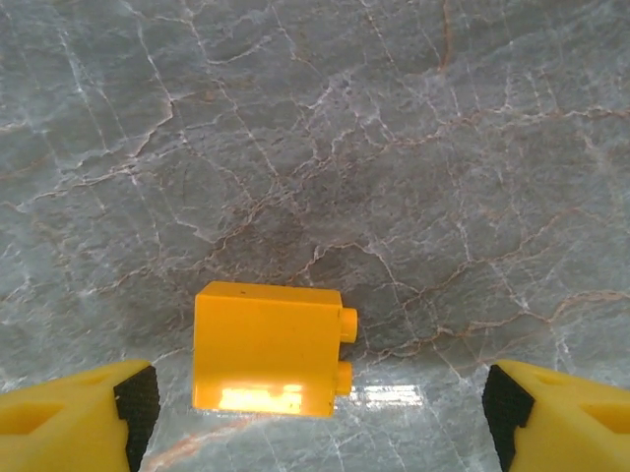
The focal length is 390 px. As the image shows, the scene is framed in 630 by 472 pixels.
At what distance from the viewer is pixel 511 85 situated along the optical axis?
10.7cm

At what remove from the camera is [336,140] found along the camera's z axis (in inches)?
4.29

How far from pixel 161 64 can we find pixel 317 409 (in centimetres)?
10.4

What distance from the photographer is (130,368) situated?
3.31 inches

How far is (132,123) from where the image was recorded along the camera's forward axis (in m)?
0.108

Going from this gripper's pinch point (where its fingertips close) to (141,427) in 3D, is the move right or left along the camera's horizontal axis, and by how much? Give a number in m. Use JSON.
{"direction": "left", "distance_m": 0.040}

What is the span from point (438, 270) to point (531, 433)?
0.049 metres

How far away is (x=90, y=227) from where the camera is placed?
0.112 meters

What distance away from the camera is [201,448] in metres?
0.120

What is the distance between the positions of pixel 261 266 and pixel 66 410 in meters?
0.058

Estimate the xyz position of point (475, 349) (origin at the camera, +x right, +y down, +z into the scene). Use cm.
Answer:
(4.8, 3.6, 11.6)

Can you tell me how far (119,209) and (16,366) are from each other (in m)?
0.059

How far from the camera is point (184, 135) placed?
4.28 inches

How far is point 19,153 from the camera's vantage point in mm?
109

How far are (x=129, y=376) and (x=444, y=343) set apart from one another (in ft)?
0.281

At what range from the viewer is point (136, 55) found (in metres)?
0.106

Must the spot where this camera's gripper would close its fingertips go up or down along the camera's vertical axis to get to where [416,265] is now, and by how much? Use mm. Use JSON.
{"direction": "up", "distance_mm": 25}

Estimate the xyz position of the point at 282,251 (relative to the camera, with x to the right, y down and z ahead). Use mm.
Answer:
(-11, 5, 113)

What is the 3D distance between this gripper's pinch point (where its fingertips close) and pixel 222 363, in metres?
0.026

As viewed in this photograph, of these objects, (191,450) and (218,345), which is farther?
(191,450)

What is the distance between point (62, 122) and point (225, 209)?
0.052 m

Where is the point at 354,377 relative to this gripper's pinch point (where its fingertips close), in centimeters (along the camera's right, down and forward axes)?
(1.1, 0.9, 2.4)

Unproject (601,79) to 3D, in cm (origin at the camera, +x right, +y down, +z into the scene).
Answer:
(7.9, -4.3, 10.7)
